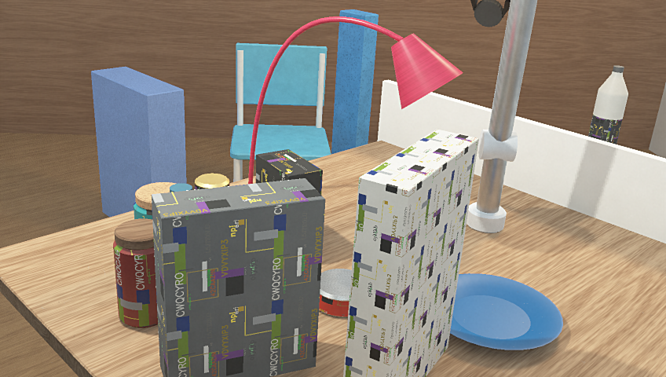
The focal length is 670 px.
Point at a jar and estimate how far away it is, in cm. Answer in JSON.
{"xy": [136, 273], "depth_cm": 85.6}
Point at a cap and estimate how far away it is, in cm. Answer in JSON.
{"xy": [488, 12], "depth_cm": 137.4}
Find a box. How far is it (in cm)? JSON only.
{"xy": [238, 279], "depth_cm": 74.7}
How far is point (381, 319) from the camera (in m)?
0.688
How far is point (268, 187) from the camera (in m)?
0.772
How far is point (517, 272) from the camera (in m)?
1.094
